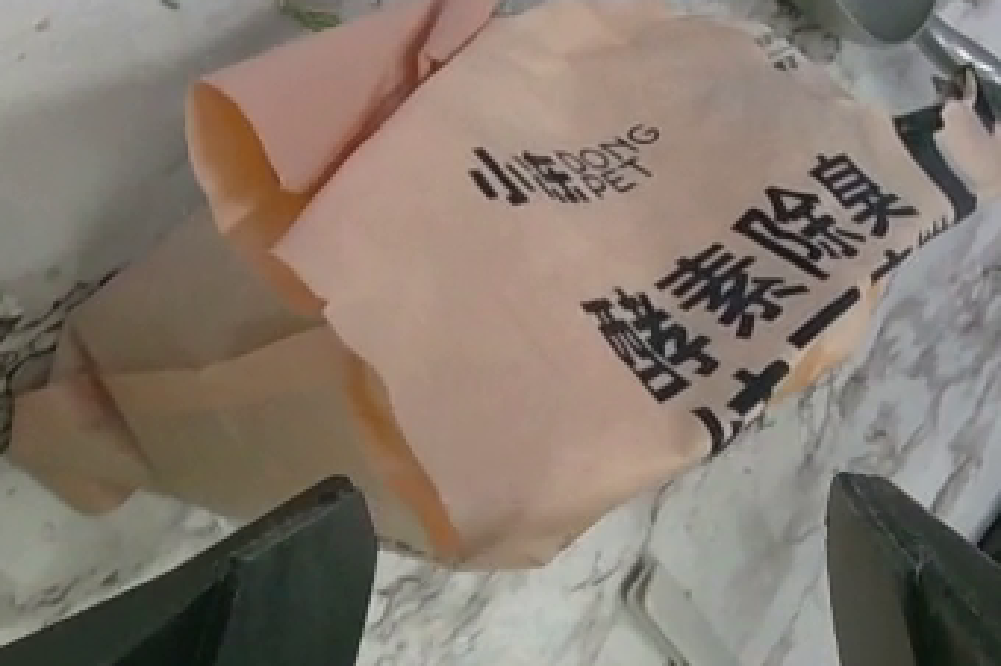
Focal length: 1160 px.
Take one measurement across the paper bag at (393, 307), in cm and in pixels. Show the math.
Physical span ≈ 20.9 cm
Endpoints: (75, 503), (797, 59)
Apparent span = √((797 − 75)² + (503 − 59)²) = 848 px
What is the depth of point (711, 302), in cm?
21.1
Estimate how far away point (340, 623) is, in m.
0.130
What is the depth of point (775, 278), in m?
0.220
